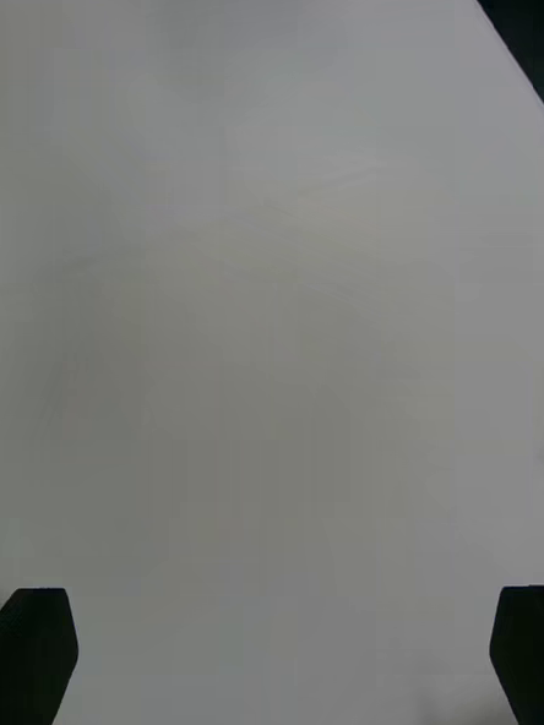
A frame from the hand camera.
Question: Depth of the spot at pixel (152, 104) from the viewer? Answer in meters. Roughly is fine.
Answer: 0.44

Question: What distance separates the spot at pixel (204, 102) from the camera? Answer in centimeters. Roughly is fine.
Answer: 44

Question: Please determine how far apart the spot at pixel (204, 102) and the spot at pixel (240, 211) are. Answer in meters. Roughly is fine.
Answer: 0.12

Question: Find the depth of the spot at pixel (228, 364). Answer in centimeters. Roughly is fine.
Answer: 37

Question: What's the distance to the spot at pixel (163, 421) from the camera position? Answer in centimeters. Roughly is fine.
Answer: 35

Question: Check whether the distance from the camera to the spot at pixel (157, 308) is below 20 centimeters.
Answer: no

